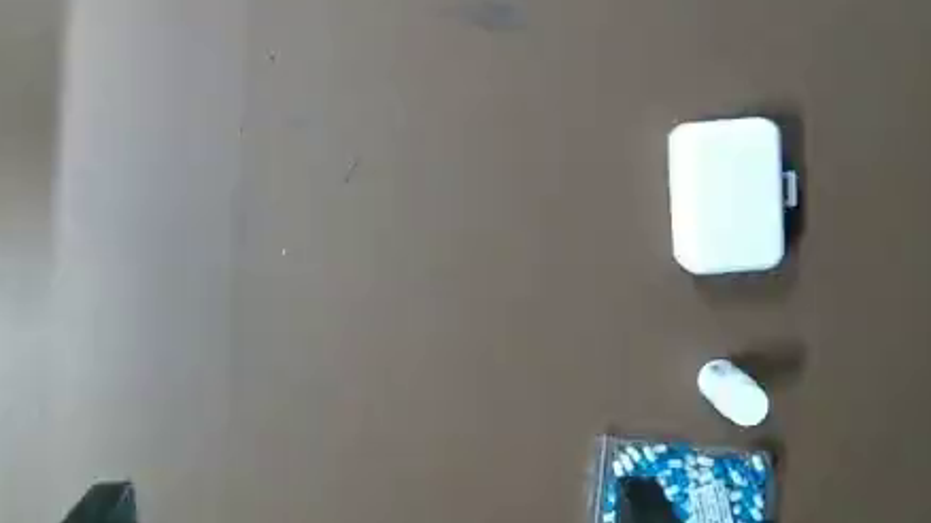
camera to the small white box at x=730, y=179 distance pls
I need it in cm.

57.2

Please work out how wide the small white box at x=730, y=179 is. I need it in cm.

7.8

